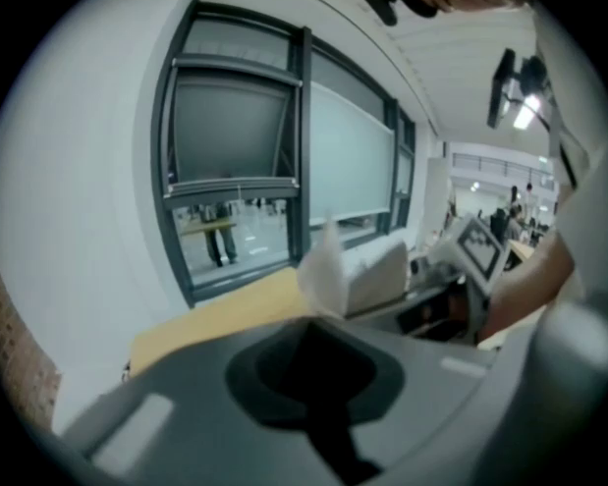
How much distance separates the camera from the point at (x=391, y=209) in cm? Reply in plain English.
In camera coordinates, the point at (x=391, y=209) has a depth of 184.5 cm.

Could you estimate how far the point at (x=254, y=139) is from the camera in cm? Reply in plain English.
The point at (x=254, y=139) sits 95.5 cm from the camera.

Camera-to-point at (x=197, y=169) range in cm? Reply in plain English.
The camera's distance to the point at (x=197, y=169) comes out to 82.9 cm.

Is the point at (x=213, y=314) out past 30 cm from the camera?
yes

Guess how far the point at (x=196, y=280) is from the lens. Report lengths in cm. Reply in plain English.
Measured from the camera, the point at (x=196, y=280) is 97.7 cm away.

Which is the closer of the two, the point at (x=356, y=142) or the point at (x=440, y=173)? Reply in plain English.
Weighing the point at (x=356, y=142) against the point at (x=440, y=173) for camera distance, the nearer is the point at (x=356, y=142).

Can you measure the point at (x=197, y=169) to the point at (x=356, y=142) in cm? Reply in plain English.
The segment joining the point at (x=197, y=169) and the point at (x=356, y=142) has a length of 137.5 cm.

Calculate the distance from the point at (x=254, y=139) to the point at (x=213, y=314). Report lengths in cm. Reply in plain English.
Measured in 3D, the distance from the point at (x=254, y=139) to the point at (x=213, y=314) is 114.6 cm.

